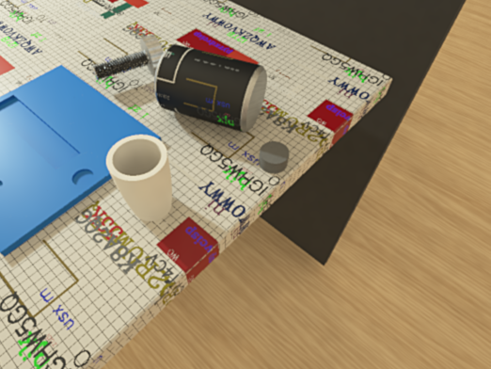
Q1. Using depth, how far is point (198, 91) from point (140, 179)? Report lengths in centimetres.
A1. About 13.5cm

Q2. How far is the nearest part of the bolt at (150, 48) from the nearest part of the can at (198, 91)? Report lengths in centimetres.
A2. About 2.7cm

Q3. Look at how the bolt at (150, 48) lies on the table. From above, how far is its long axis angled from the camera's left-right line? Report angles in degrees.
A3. About 30 deg

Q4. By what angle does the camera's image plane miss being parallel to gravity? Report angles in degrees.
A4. About 54 deg

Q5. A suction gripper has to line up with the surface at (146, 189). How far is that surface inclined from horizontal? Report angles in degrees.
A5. About 88 deg

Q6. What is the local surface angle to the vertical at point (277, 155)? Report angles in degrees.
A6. About 90 deg

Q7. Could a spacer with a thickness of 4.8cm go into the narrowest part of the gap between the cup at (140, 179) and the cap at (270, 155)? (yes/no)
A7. Yes

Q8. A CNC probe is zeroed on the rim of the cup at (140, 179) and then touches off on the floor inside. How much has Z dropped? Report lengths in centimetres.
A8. About 7.1cm

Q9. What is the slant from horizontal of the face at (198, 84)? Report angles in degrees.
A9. About 47 deg

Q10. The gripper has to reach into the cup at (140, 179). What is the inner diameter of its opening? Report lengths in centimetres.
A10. About 4.1cm

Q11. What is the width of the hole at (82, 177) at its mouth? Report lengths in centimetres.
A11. About 2.2cm

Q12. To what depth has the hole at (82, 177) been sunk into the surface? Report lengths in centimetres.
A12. About 0.4cm

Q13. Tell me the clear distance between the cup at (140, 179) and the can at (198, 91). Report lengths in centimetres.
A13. About 8.4cm

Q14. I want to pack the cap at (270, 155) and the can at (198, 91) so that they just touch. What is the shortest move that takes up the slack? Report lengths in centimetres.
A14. About 2.6cm

